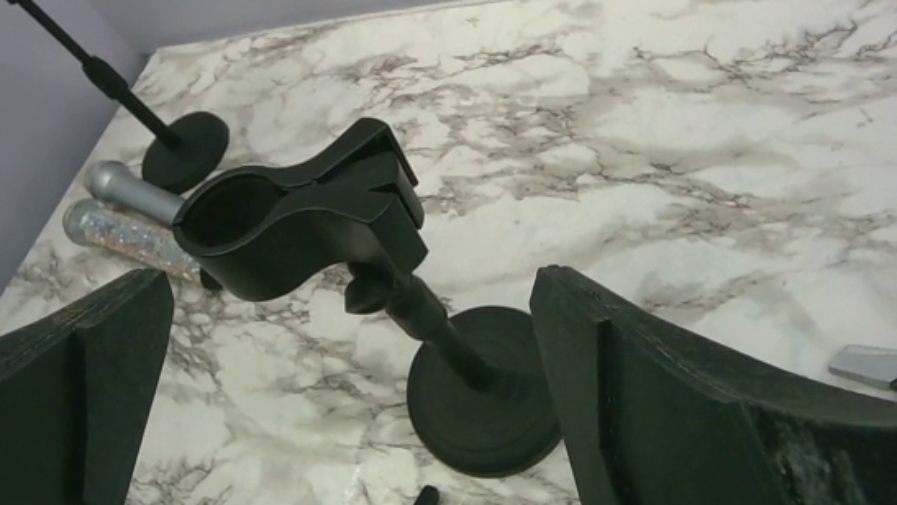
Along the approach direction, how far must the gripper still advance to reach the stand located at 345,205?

roughly 7.0cm

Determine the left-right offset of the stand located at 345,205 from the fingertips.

left: 0.5cm

